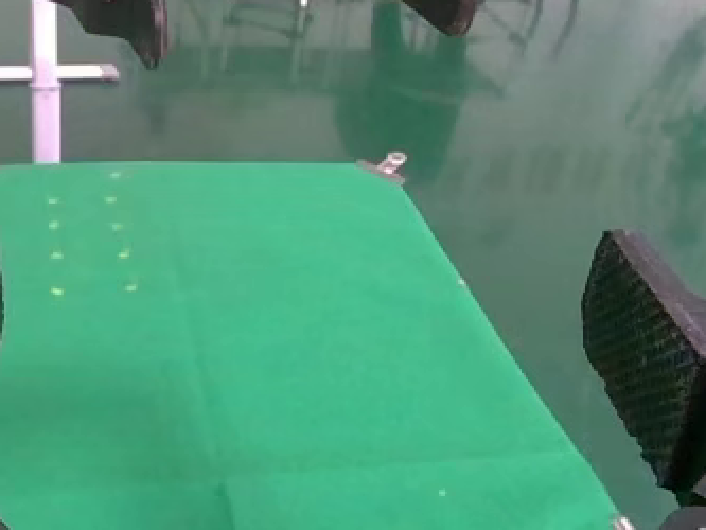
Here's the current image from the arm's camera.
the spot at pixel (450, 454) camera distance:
92 cm
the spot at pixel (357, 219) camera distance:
126 cm
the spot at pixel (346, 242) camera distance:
121 cm
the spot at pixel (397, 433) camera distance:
94 cm
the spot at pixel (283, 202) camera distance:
127 cm
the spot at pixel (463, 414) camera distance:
97 cm
